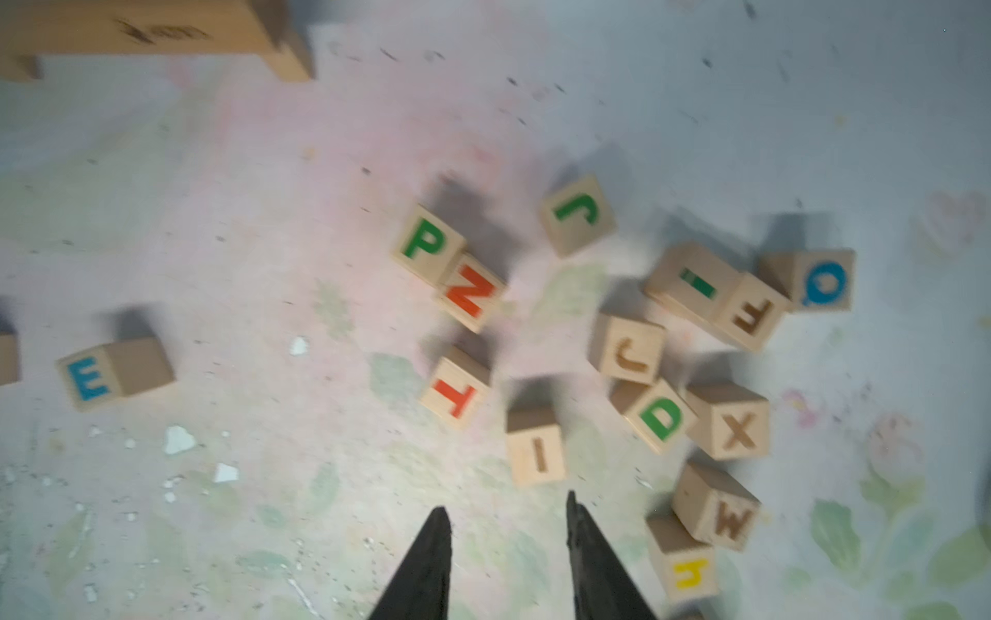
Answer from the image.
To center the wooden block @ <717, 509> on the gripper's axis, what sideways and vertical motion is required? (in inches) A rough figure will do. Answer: Right 5 inches, then down 3 inches
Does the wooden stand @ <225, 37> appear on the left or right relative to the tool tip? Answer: Left
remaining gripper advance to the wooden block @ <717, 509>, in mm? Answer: 65 millimeters
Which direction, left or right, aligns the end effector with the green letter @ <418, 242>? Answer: Left
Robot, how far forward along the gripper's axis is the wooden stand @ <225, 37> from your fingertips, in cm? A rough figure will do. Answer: 12 centimeters
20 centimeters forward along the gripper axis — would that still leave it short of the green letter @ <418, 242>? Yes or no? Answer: No
